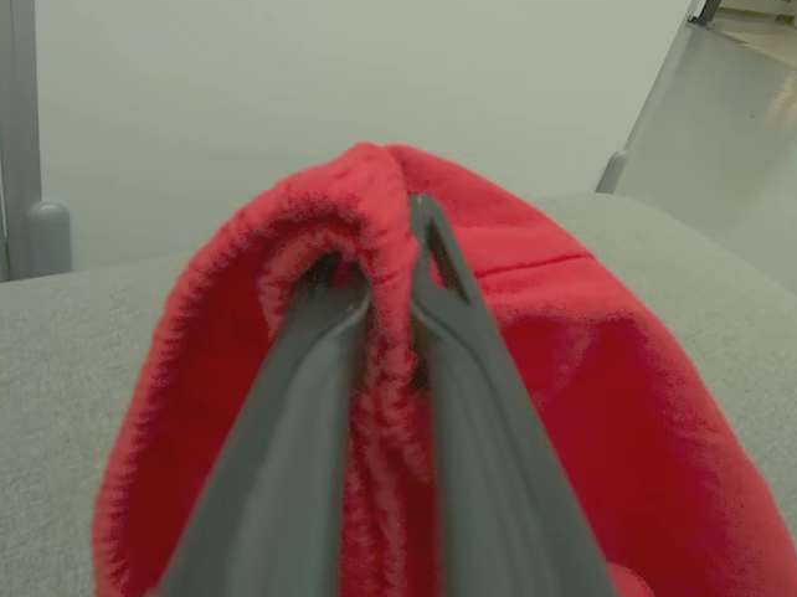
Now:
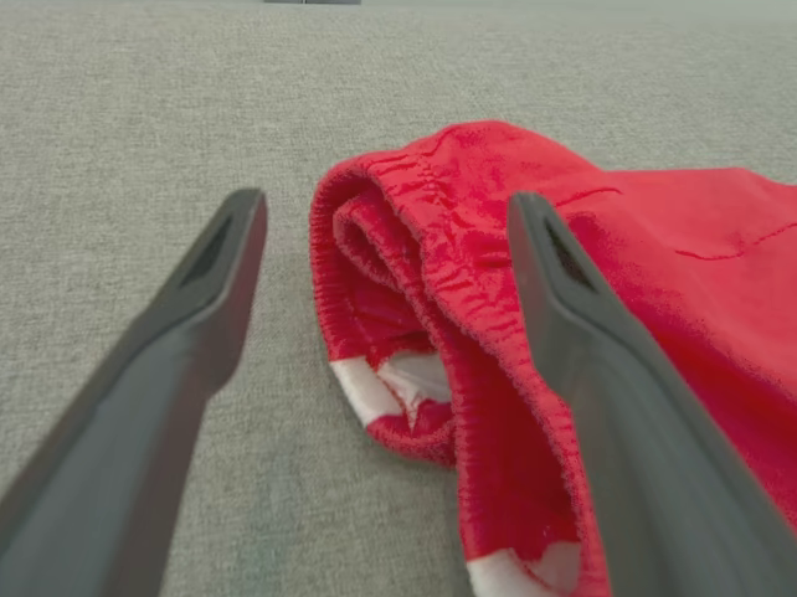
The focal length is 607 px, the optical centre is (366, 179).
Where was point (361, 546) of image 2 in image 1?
out of view
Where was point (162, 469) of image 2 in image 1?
on the gripper
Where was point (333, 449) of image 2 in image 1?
out of view
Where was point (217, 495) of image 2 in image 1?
out of view
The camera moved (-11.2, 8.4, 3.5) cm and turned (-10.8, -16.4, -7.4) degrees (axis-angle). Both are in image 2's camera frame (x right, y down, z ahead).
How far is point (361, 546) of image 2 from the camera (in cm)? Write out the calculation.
In image 1: out of view, so can't triangulate
Depth by eye ~ 14.4 cm
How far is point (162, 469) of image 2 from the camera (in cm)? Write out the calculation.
In image 1: it moves with the camera, so can't triangulate
Depth by eye ~ 6.6 cm
